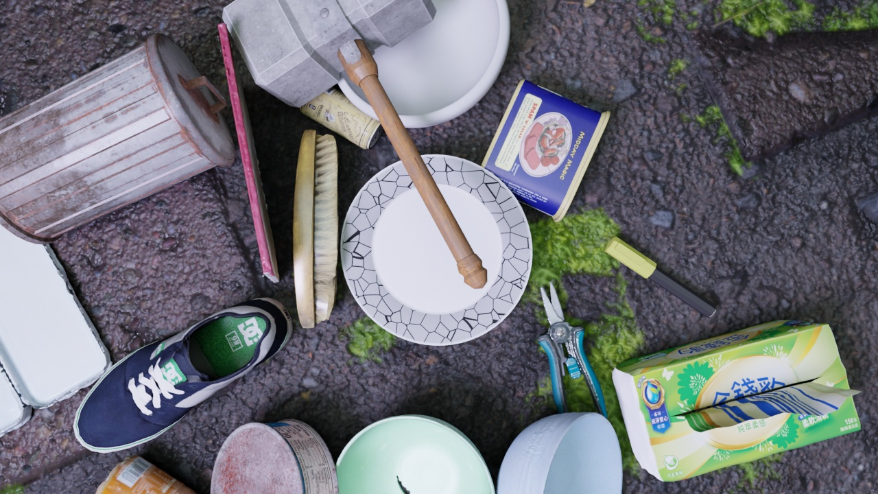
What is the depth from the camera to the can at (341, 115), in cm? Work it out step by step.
Edges: (312, 99), (379, 137)
True span across the line of sight ≈ 7.7 cm
Span in the image = sqrt((379 - 312)^2 + (137 - 99)^2) = 77 px
Focal length ≈ 630 px
Distance from the camera = focal length * true span / span in the image = 630 * 7.7 / 77 = 63.0 cm
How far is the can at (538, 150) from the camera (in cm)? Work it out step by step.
Edges: (567, 98), (520, 201)
True span across the line of sight ≈ 11.2 cm
Span in the image = sqrt((567 - 520)^2 + (201 - 98)^2) = 113 px
Distance from the camera = focal length * true span / span in the image = 630 * 11.2 / 113 = 62.4 cm
